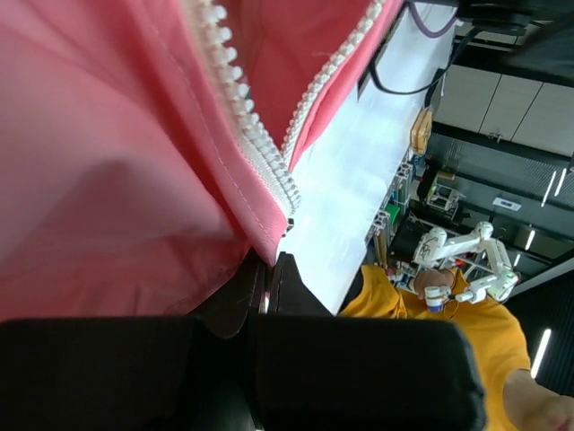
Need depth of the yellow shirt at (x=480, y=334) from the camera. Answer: Close to 0.914 meters.
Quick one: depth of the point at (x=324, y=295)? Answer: Roughly 0.596 meters from the viewpoint.
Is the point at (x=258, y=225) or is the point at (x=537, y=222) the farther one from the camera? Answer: The point at (x=537, y=222).
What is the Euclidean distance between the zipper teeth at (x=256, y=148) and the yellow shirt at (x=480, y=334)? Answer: The distance is about 1.003 meters.
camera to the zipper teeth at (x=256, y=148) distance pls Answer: I'd estimate 0.119 meters.
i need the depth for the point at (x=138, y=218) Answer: It's about 0.135 meters away.
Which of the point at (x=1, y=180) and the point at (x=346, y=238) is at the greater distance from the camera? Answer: Farther: the point at (x=346, y=238)
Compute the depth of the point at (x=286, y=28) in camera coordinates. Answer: It's roughly 0.154 meters from the lens.
